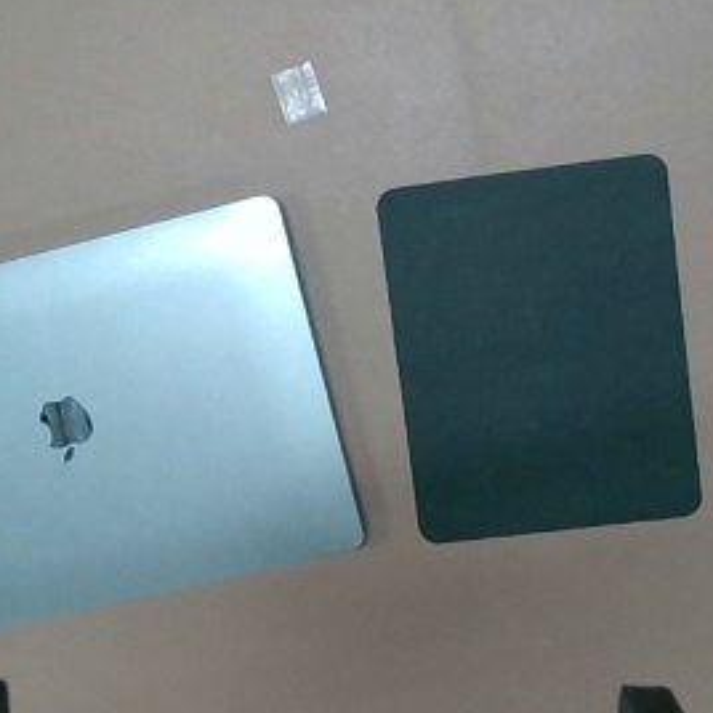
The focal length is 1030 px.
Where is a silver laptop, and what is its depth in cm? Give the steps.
Location: (86, 427)
Edges: (34, 257), (123, 600)
Span in pixels = sqrt((123 - 34)^2 + (600 - 257)^2) = 354 px
True span: about 20.9 cm
Distance = focal length * true span / span in pixels = 1030 * 20.9 / 354 = 60.8 cm
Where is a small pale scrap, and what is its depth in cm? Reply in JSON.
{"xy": [299, 83], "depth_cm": 58.5}
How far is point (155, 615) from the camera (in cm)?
62.0
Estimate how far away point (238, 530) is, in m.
0.60
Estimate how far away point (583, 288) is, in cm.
58.3
